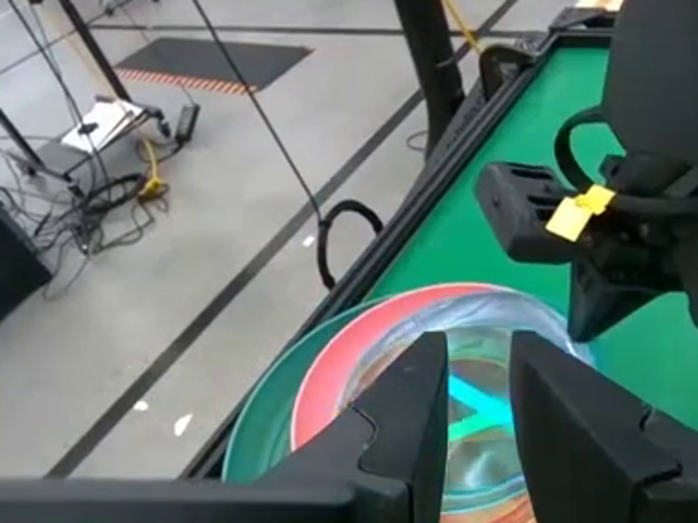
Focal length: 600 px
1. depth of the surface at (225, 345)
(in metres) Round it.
1.96m
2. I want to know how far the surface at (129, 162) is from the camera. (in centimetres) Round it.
309cm
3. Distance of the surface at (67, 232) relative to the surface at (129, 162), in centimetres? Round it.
49cm
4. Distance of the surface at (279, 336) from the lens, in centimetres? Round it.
191cm
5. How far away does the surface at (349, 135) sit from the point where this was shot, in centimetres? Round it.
270cm
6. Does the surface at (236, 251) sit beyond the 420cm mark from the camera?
no
